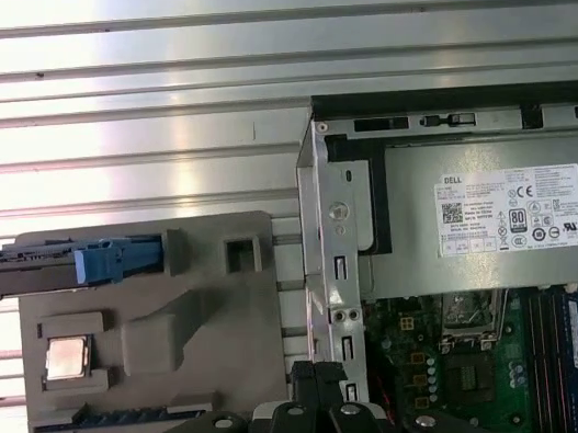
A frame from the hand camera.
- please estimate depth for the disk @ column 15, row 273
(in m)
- ~0.219 m
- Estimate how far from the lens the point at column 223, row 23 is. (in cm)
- ~38.6 cm
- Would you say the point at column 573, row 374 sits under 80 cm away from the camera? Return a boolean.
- true
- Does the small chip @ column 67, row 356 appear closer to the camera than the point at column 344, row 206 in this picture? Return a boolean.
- false
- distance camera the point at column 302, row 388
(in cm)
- ~13.7 cm
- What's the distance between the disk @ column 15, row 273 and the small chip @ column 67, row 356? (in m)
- ~0.165 m
